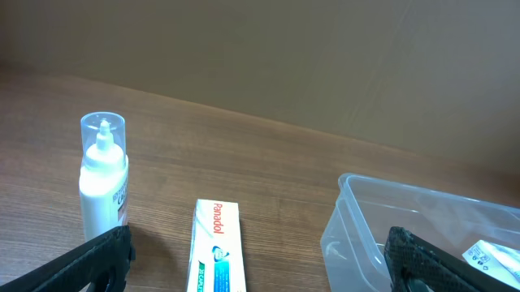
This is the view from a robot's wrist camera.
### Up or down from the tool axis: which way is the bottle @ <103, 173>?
Down.

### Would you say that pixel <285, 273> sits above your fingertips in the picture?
No.

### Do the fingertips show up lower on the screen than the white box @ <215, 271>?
No.

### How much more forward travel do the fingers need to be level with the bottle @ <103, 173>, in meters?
Roughly 0.098 meters.

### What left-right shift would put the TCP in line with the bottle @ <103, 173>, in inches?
Left 4.7 inches.

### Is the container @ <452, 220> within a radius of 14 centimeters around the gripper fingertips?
No.

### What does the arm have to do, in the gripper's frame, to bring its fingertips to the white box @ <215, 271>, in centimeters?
Left 4.0 centimeters, then down 13.3 centimeters, then forward 9.2 centimeters.

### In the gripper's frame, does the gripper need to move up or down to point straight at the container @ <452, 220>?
Down.

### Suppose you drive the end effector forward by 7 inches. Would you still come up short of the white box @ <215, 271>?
No.

